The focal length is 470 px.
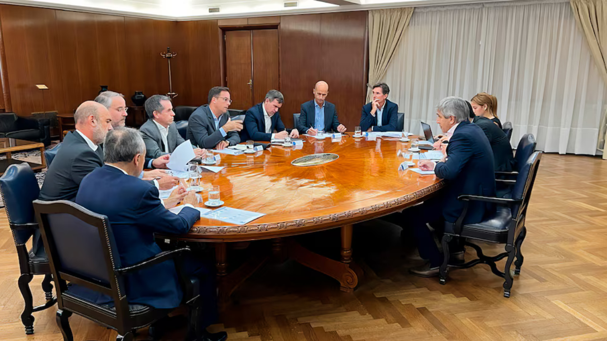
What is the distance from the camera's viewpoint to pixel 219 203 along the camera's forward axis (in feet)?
8.95

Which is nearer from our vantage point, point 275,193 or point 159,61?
point 275,193

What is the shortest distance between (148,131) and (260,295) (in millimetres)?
1779

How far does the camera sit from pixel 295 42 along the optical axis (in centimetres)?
1027

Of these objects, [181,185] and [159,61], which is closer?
[181,185]

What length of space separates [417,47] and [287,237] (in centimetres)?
686

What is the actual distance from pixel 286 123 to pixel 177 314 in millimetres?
8344

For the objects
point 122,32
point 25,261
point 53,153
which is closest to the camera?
point 25,261

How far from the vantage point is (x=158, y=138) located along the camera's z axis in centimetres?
412

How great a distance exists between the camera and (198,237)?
239cm

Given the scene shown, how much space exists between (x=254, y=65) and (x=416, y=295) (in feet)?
28.0

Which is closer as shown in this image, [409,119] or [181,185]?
[181,185]

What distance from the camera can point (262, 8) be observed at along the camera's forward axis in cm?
1042

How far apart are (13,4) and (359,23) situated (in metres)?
6.65

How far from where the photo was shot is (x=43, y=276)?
3.59 meters

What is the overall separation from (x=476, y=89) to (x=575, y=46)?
68.1 inches

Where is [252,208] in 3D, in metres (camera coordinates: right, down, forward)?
(-0.29, 0.22, 2.70)

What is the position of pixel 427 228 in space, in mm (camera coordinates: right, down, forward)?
(955, 446, 3604)

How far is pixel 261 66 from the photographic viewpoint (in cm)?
1088

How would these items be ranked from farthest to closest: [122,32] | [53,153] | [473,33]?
1. [122,32]
2. [473,33]
3. [53,153]

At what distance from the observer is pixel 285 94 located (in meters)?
10.7

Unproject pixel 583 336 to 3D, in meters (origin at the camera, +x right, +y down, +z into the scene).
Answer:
(1.64, 0.97, 2.75)

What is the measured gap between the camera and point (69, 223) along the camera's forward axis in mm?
2059
